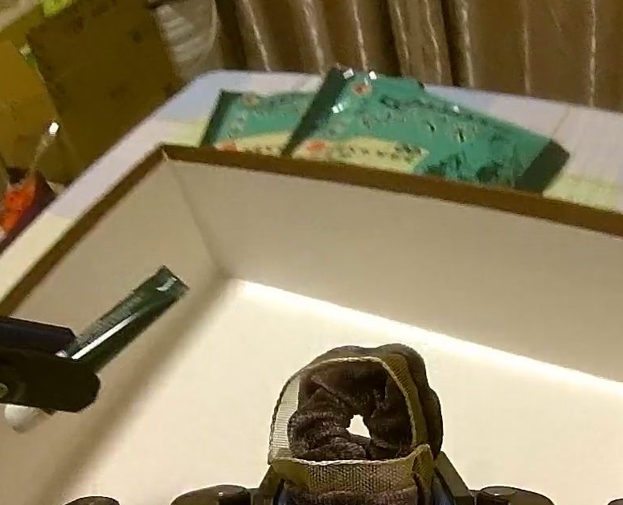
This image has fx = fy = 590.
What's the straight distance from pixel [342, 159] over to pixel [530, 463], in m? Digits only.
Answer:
0.260
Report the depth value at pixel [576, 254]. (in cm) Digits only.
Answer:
24.8
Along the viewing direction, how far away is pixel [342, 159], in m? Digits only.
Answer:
0.445
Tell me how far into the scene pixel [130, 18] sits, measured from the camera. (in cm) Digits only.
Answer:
125.9
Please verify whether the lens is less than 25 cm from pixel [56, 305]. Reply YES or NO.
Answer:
NO
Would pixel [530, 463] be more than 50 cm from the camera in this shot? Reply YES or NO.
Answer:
NO
